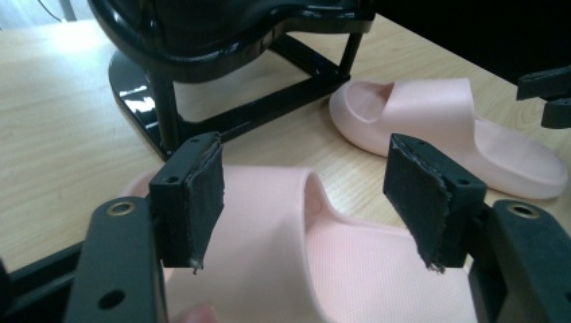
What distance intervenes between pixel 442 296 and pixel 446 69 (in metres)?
0.40

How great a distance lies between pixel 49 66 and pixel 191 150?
0.34m

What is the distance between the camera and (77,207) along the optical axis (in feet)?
0.73

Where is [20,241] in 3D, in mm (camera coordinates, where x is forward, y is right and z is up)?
(199, -181, -55)

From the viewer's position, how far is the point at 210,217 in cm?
9.5

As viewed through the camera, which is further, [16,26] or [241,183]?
[16,26]

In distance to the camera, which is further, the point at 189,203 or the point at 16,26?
the point at 16,26

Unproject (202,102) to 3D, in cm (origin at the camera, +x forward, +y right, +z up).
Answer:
(32.7, -9.3, 6.6)

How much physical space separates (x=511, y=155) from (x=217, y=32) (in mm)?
318

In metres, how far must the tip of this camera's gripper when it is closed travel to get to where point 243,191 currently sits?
0.07

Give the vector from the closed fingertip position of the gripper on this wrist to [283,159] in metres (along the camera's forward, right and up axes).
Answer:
(0.182, -0.007, -0.002)

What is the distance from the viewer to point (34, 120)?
0.889ft

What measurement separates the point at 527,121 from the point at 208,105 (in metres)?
0.44

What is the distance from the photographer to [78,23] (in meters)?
0.39

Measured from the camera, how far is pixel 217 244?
0.511 ft

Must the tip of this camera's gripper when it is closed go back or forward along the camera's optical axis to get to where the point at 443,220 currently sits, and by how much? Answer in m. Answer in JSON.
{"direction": "back", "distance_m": 0.030}

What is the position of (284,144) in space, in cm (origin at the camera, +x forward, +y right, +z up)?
(30.3, -0.1, 1.8)

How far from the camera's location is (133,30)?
19.0 cm

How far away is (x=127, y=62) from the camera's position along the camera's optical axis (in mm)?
334

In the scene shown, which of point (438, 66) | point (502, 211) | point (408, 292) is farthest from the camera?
point (438, 66)

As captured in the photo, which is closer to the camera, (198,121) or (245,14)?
(245,14)

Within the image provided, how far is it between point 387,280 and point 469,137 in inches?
6.41

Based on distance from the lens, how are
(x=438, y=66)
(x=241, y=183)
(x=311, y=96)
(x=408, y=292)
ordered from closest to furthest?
1. (x=241, y=183)
2. (x=408, y=292)
3. (x=311, y=96)
4. (x=438, y=66)

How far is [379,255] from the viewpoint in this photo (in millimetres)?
236

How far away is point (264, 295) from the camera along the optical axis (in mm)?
148

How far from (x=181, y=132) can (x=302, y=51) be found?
0.758ft

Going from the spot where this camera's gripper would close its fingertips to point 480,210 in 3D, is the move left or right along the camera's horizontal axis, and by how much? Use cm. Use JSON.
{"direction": "right", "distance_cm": 4.6}
